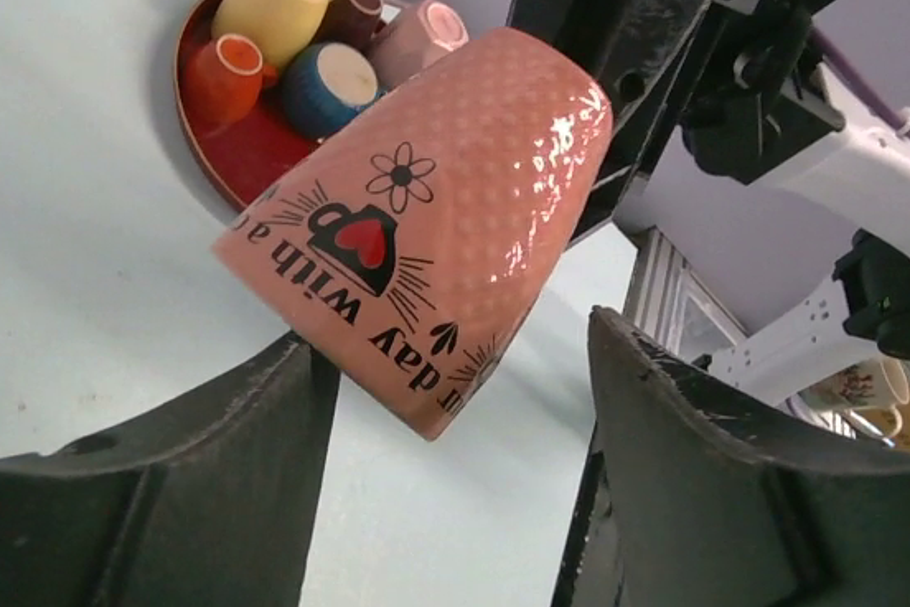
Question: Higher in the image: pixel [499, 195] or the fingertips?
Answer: pixel [499, 195]

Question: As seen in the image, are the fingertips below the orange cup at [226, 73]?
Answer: yes

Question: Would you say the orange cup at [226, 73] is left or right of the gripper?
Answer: left

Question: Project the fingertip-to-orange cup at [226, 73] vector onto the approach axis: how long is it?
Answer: roughly 0.351 m

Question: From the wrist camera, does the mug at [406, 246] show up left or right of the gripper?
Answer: left

